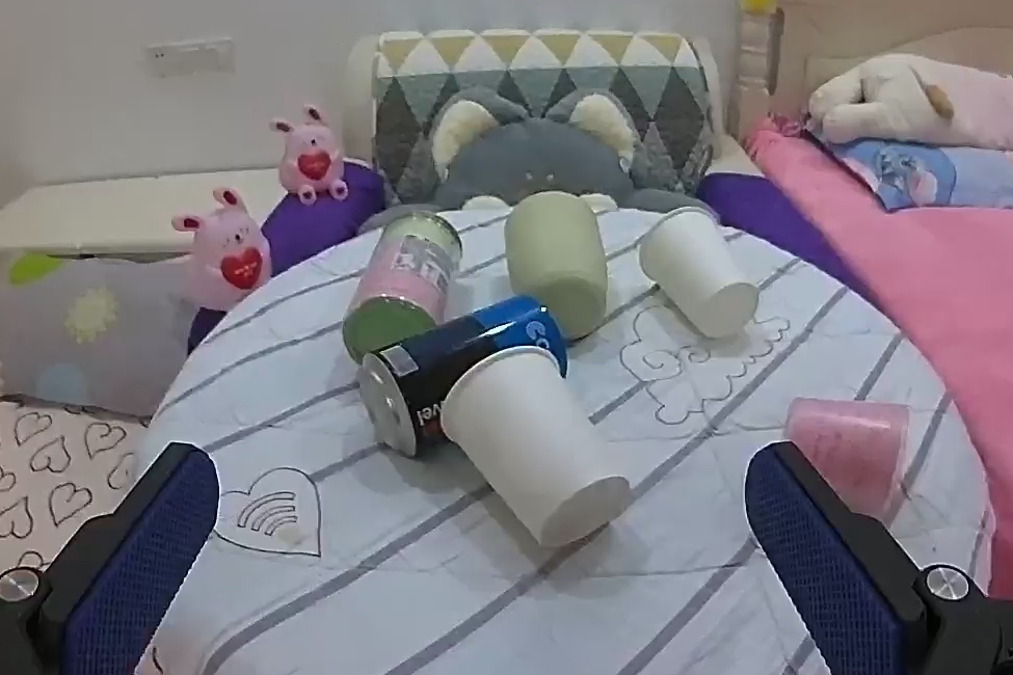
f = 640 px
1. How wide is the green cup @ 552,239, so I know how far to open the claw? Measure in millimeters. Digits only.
71
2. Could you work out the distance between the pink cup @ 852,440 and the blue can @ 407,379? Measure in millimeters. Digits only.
236
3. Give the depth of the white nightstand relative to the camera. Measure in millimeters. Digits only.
1342
